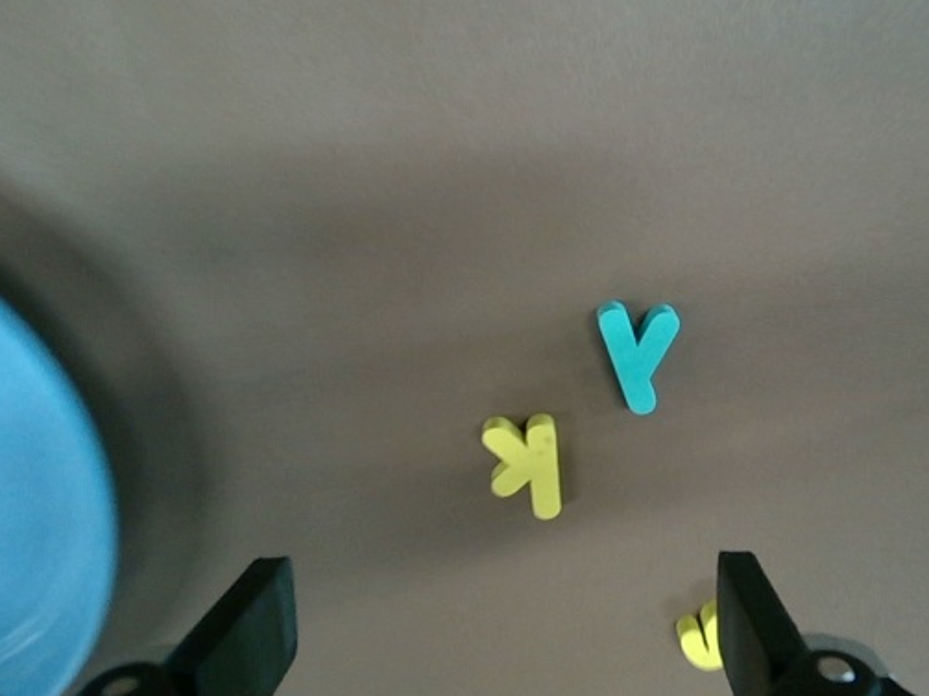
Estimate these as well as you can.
From the hand's current position, the blue plate @ column 37, row 512 is to the left.
The fingertips would draw even with the blue plate @ column 37, row 512 after a forward move of 5cm.
